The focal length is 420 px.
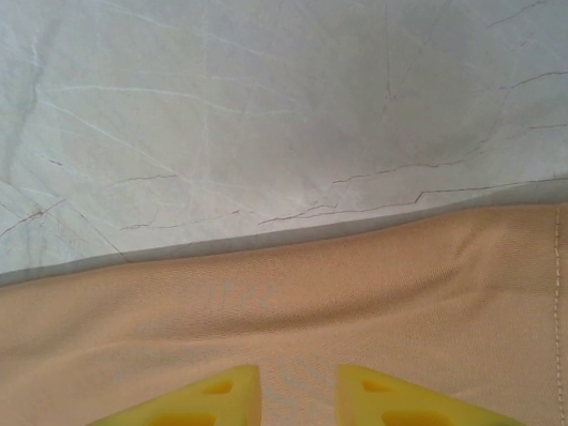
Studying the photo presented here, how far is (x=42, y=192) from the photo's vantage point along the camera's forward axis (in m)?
0.156

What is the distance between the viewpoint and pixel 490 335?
0.129 meters

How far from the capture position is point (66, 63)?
136mm

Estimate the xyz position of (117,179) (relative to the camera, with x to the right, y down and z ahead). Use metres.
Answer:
(-0.057, -0.012, 0.146)

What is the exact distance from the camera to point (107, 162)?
0.145m

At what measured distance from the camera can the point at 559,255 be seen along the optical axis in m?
0.116

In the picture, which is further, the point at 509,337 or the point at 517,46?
the point at 509,337

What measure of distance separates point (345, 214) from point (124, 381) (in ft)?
0.411

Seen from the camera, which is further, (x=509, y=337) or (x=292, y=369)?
(x=292, y=369)

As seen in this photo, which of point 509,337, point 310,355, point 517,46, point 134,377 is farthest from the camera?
point 134,377

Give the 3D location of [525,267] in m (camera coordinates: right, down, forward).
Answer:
(0.070, 0.016, 0.120)

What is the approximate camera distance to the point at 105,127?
0.461 feet

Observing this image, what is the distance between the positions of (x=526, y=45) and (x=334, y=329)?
100mm

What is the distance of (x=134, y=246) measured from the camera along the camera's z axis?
15.4 cm

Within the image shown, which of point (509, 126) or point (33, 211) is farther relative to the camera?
point (33, 211)

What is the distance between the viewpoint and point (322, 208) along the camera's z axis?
130 mm

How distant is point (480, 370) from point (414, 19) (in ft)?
0.357

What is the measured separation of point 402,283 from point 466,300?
0.020 m

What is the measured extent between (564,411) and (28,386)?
22.5 cm

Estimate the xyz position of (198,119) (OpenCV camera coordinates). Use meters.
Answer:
(-0.026, -0.029, 0.131)

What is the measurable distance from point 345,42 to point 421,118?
2.9cm

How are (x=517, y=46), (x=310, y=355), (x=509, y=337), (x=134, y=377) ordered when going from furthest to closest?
(x=134, y=377) > (x=310, y=355) > (x=509, y=337) > (x=517, y=46)

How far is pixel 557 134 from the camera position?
0.107 meters
